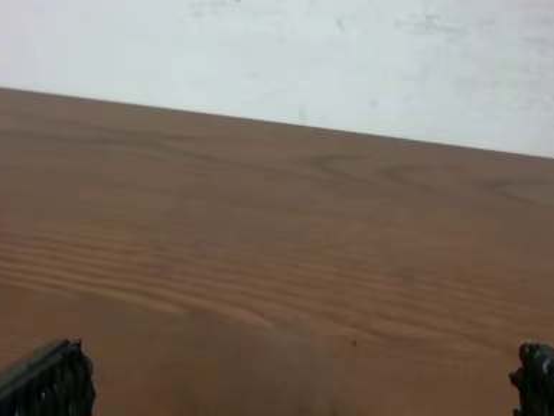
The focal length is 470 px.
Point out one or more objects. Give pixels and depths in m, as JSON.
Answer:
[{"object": "pale wall", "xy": [427, 29], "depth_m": 0.525}]

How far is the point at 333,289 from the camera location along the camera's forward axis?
35.1 centimetres

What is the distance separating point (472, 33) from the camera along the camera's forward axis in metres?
0.520

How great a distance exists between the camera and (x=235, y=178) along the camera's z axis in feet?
1.579

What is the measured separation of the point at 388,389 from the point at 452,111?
402 mm

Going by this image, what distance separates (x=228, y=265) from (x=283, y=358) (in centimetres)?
9.8

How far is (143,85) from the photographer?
61.6cm

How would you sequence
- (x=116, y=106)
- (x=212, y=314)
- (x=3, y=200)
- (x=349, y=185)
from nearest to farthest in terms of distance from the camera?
(x=212, y=314) → (x=3, y=200) → (x=349, y=185) → (x=116, y=106)

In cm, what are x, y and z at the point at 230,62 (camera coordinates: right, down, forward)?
(-5.7, -17.9, 58.3)

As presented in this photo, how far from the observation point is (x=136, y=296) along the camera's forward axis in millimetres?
335

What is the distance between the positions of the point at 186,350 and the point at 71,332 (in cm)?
7.4

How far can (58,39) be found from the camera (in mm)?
602

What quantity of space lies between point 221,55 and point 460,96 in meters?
0.298

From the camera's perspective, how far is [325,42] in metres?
0.551

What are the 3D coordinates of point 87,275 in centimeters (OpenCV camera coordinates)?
(-13.7, 4.9, 35.2)

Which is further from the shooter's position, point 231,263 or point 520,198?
point 520,198

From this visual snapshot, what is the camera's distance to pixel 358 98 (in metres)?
0.580

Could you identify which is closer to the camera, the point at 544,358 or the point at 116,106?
the point at 544,358
